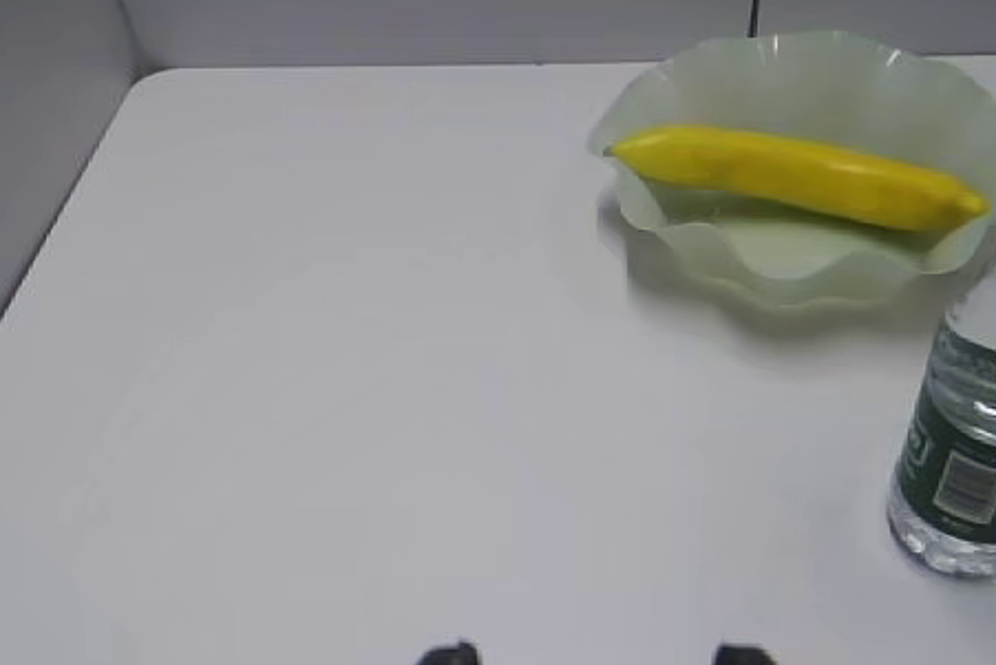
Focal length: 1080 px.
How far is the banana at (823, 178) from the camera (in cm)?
53.7
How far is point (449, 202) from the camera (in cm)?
60.4
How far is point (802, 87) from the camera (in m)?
0.605
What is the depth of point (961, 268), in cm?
54.8
